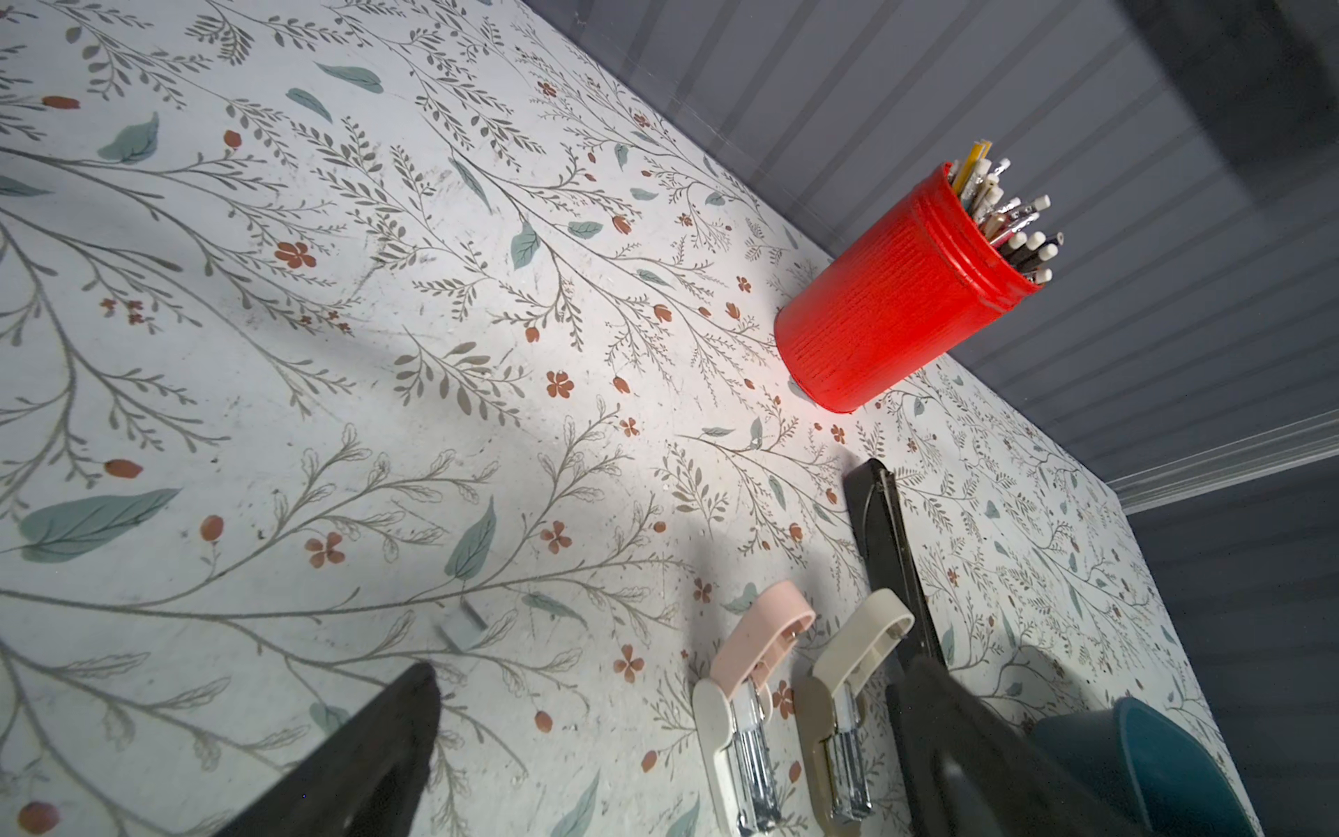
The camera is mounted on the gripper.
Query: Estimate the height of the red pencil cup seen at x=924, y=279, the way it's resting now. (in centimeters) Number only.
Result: 14.6
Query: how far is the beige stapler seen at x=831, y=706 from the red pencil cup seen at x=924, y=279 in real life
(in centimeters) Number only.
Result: 24.2
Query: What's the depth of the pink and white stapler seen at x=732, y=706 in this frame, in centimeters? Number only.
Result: 20.6
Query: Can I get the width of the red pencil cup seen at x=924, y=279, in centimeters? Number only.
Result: 9.5
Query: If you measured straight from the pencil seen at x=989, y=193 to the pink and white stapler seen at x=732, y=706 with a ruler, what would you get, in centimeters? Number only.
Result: 28.6
